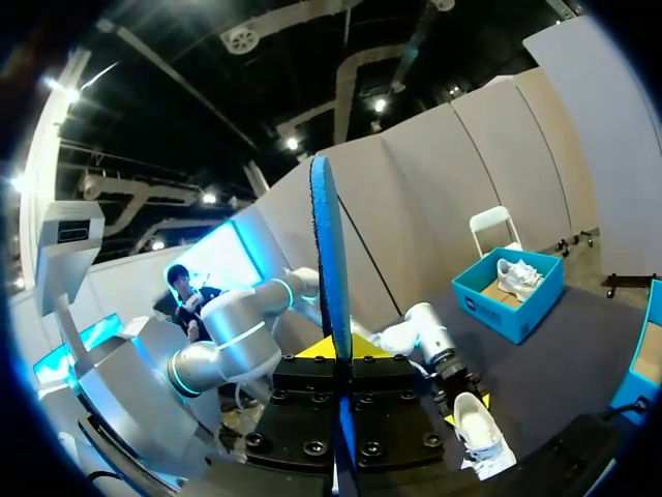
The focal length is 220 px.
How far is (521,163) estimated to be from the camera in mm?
1382

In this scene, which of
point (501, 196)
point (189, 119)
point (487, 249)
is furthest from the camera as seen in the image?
point (189, 119)

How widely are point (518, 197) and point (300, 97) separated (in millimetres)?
4453

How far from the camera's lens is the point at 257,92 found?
3.051m

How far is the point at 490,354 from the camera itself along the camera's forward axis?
0.521 meters

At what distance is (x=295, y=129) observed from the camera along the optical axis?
462.8 centimetres

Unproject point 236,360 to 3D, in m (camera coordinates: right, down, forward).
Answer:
(-0.211, 0.205, 0.347)

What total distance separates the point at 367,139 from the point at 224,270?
1826 millimetres

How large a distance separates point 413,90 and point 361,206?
181.11 inches

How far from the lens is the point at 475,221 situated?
180.2 cm

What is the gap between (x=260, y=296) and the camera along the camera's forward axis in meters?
0.458

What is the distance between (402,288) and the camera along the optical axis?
1873 millimetres

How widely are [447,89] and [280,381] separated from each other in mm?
5873

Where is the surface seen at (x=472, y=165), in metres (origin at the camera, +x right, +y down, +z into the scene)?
(1.213, -0.858, 1.707)

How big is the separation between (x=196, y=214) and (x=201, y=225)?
30.5cm

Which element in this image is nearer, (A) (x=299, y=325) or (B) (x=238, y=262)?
(B) (x=238, y=262)

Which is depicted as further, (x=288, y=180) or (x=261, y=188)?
(x=261, y=188)

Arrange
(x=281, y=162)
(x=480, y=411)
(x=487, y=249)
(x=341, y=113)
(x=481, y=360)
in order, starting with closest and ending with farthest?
(x=480, y=411), (x=481, y=360), (x=487, y=249), (x=341, y=113), (x=281, y=162)

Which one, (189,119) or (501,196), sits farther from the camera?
(189,119)

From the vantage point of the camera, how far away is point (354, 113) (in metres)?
4.692

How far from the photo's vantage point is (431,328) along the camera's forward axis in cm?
55.1

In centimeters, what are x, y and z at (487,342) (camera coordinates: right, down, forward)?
(47.6, 29.3, 57.4)

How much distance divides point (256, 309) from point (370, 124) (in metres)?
5.568
